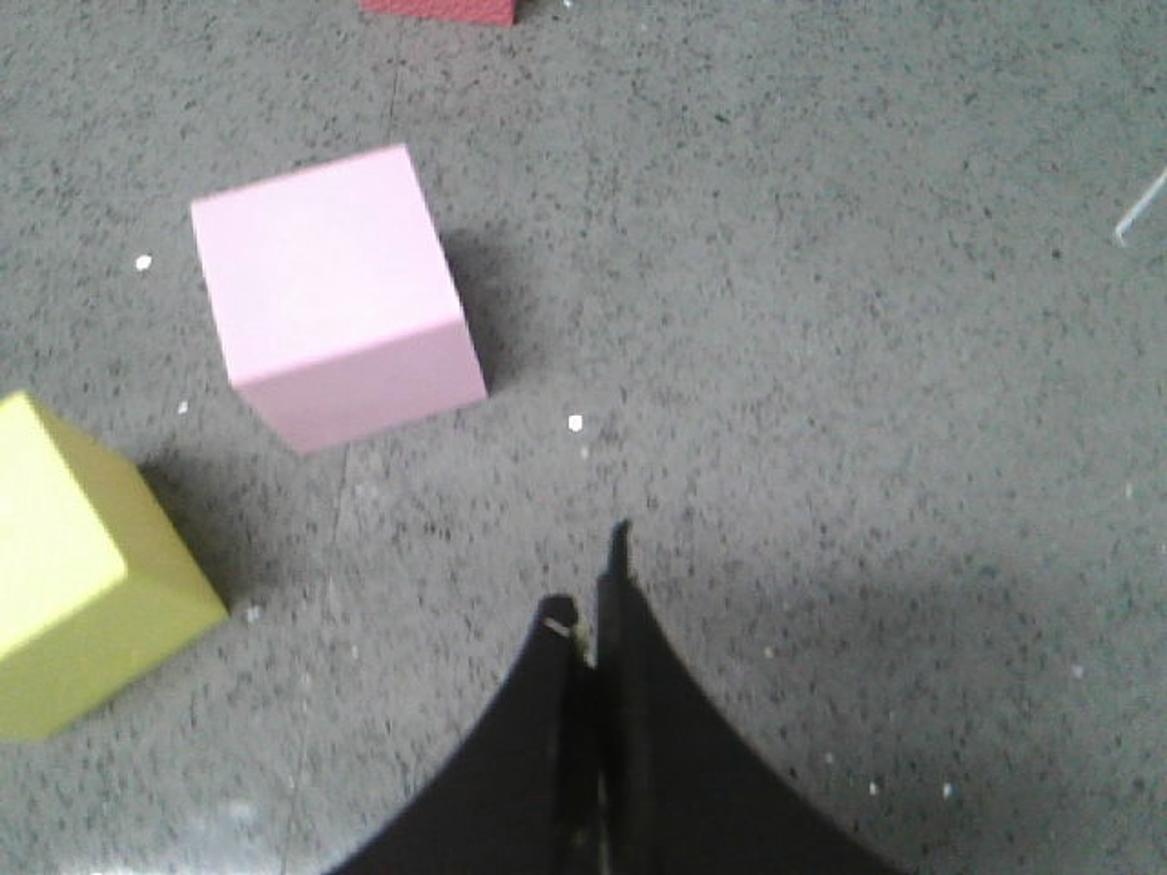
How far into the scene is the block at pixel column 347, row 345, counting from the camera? 0.235 metres.
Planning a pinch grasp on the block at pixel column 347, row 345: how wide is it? 0.062 metres.
